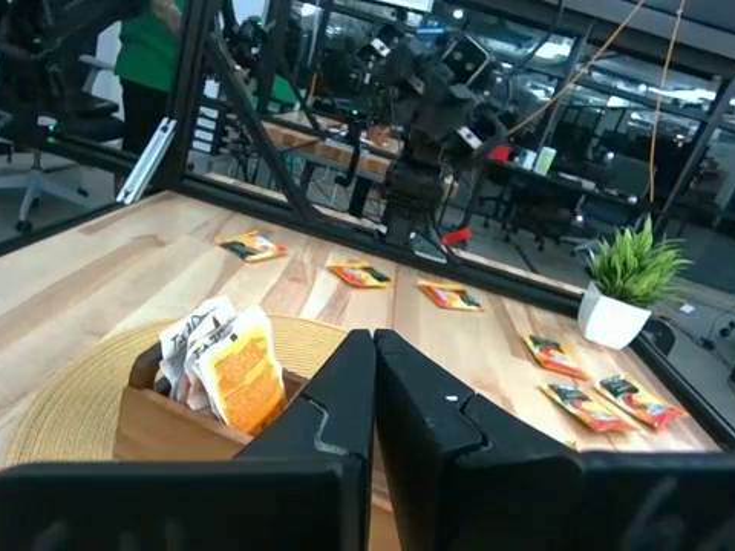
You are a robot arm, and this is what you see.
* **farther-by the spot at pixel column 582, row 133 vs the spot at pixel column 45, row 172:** 1421 mm.
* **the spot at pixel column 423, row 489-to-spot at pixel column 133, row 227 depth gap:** 513 mm.
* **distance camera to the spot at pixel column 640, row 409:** 544 mm.
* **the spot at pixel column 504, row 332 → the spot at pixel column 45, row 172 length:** 2935 mm.
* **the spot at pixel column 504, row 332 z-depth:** 634 mm.
